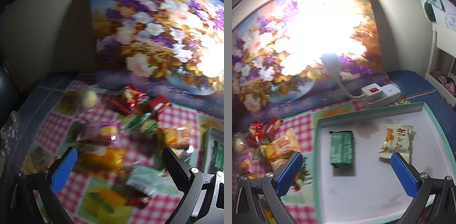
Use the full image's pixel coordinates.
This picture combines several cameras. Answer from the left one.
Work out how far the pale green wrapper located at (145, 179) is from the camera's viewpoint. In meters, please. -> 0.168 m
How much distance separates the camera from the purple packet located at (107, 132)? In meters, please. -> 0.236 m
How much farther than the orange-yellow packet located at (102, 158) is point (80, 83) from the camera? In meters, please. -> 0.237 m
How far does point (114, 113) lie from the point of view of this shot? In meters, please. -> 0.310 m
